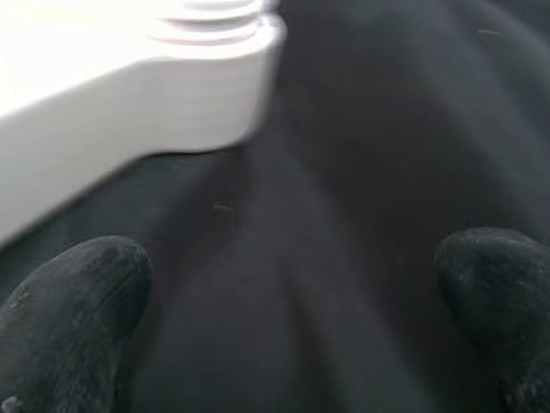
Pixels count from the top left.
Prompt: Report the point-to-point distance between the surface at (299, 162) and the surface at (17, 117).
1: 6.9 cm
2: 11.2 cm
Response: 1: 6.9 cm

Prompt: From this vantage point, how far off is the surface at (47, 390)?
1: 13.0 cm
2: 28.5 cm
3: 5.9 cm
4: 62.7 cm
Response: 3: 5.9 cm

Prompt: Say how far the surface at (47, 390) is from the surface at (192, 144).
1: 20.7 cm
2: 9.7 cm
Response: 2: 9.7 cm

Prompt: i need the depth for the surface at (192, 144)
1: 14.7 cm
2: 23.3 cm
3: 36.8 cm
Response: 1: 14.7 cm

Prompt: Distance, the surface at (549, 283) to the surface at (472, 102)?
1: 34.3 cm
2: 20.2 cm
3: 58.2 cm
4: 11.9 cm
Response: 4: 11.9 cm

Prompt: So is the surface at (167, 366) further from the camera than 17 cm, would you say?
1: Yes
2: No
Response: 2: No

